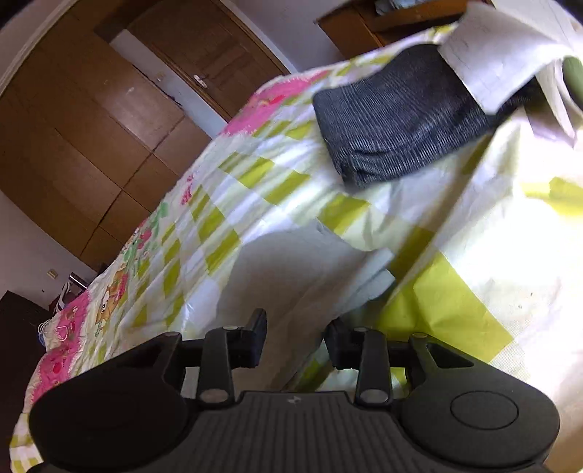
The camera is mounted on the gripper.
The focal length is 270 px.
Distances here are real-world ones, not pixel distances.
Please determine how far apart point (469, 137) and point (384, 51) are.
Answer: 43.7 cm
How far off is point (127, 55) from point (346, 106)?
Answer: 301.9 cm
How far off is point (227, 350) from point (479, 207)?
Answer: 13.7 cm
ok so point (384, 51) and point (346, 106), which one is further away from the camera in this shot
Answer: point (384, 51)
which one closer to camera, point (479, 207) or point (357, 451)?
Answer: point (357, 451)
